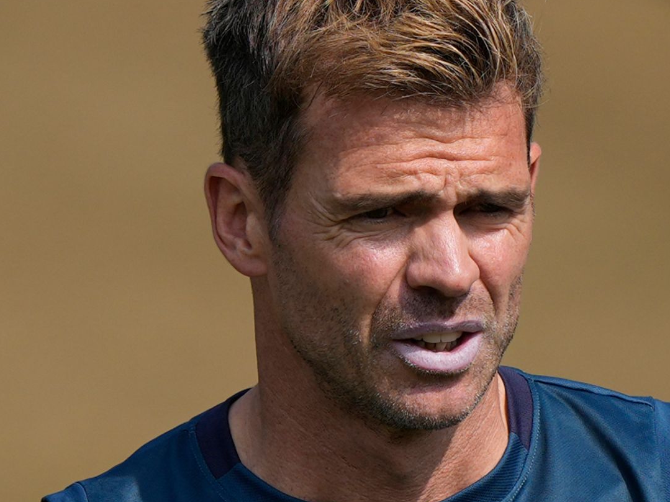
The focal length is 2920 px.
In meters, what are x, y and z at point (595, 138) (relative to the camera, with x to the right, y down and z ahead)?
(1.65, -0.71, 18.48)

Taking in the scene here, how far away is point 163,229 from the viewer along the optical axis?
1670 cm

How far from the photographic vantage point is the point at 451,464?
18.9 feet

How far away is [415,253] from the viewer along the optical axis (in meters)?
5.33

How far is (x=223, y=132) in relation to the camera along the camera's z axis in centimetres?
602

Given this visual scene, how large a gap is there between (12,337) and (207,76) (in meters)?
4.31

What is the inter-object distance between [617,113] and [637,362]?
3.82 m

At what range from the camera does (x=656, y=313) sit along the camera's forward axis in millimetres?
16079

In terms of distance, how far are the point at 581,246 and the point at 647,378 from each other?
197 centimetres

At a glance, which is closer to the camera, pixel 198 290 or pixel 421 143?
pixel 421 143

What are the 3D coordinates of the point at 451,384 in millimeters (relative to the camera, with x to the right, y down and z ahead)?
(216, 247, 5384)

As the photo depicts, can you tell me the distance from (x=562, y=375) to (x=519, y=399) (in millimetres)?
8752

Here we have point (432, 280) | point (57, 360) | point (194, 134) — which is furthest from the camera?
point (194, 134)

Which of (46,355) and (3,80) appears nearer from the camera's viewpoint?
(46,355)

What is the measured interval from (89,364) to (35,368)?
280mm

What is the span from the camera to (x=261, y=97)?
5.59 meters

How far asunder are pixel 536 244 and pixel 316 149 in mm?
11519

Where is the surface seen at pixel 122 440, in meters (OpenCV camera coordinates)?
(-1.05, 0.93, 14.33)

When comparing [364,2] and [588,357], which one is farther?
[588,357]

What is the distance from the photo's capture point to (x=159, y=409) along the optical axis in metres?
14.6

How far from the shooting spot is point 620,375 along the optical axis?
15181 mm

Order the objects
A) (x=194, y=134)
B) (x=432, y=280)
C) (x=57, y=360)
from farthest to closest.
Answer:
1. (x=194, y=134)
2. (x=57, y=360)
3. (x=432, y=280)

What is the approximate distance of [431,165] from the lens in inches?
210
